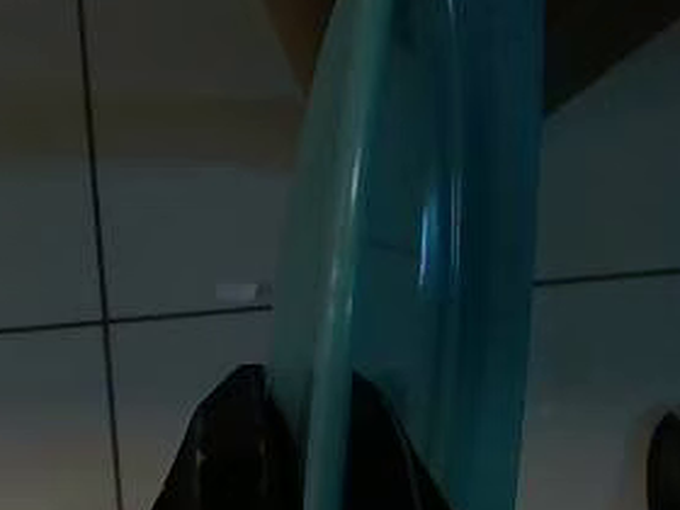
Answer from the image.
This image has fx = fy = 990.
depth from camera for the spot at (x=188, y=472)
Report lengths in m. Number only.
0.084
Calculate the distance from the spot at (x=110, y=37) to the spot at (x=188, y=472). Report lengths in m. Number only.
0.631
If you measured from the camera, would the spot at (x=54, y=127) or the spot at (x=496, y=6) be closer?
spot at (x=496, y=6)
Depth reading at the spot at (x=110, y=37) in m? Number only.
0.672
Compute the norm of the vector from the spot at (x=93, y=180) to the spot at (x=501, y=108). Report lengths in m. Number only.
0.509
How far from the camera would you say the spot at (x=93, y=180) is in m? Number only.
0.664
